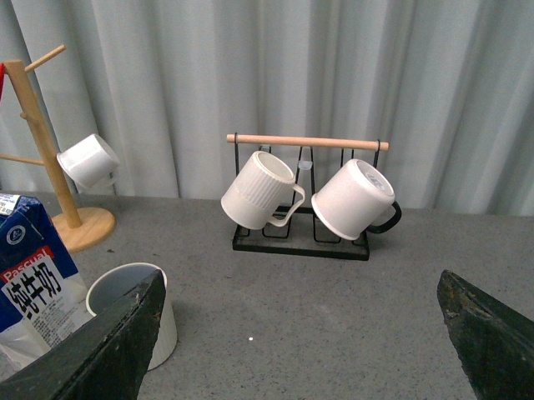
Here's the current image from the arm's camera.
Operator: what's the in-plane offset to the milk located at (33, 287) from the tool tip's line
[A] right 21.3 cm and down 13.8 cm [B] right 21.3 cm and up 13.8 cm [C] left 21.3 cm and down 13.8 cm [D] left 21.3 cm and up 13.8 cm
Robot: [C] left 21.3 cm and down 13.8 cm
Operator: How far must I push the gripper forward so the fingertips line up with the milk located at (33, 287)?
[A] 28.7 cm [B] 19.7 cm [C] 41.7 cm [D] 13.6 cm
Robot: [D] 13.6 cm
